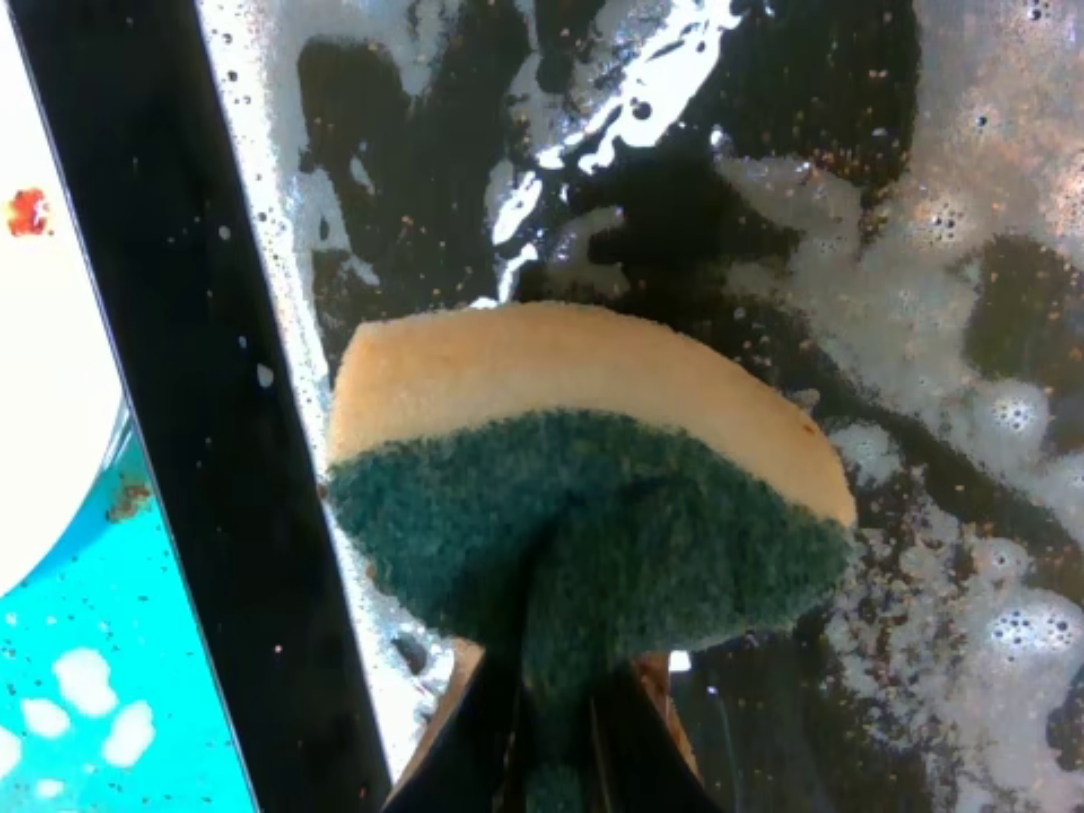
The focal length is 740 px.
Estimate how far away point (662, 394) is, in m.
0.08
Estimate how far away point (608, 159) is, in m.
0.14
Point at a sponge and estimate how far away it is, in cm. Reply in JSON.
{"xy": [590, 493], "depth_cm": 8.0}
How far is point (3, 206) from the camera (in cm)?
14.6
